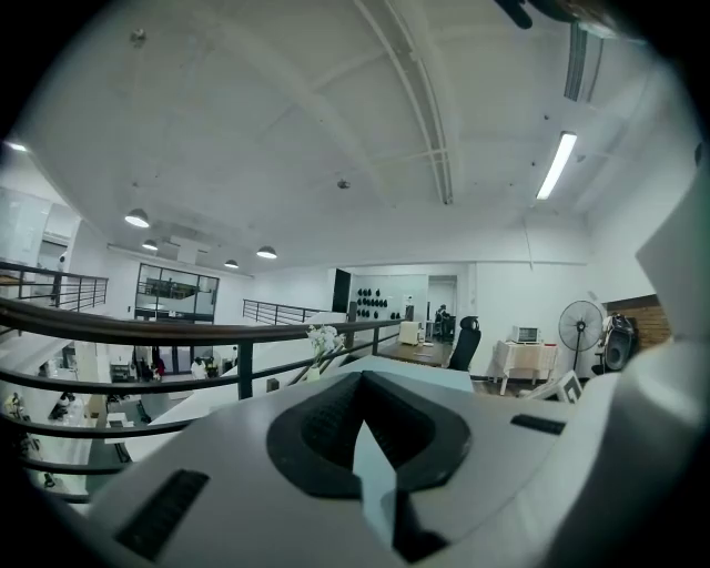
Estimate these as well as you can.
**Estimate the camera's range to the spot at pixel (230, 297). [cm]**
628.4 cm.

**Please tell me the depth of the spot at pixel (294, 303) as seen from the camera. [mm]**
5295 mm.

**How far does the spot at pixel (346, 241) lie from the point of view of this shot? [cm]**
407.7 cm.

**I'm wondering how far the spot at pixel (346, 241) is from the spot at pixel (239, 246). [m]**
5.044 m.

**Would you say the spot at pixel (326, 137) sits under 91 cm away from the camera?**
No.

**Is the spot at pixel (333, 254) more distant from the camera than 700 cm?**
No.

